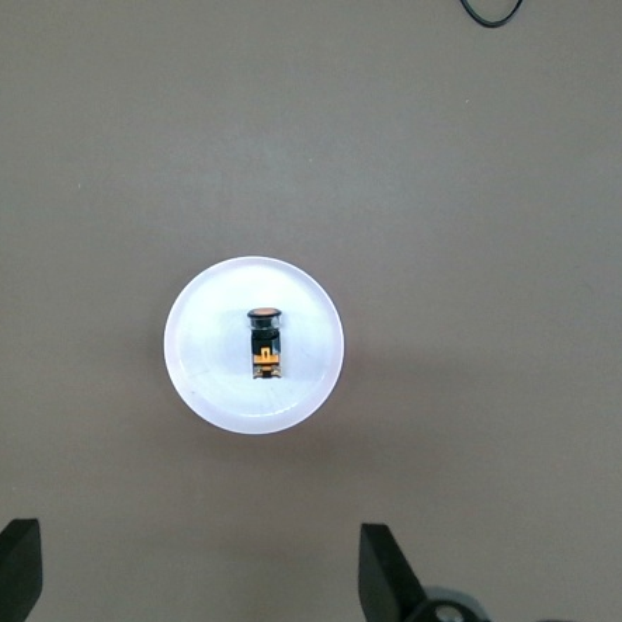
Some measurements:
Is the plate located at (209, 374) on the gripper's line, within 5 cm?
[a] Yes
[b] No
a
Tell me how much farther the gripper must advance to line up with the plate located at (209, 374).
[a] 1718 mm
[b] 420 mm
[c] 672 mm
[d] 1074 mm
b
